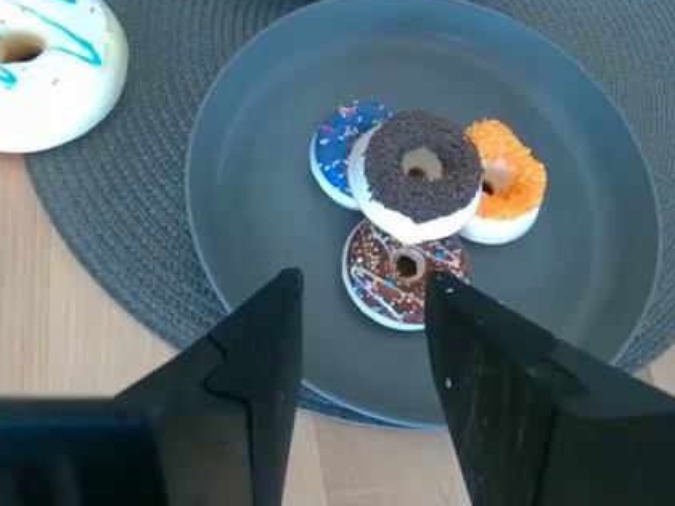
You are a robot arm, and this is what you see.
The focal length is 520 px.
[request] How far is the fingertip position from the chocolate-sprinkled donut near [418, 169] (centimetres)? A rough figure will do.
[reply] Looks like 9 cm.
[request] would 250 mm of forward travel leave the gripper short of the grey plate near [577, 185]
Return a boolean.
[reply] false
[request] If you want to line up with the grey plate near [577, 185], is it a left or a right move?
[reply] Confirmed: right.
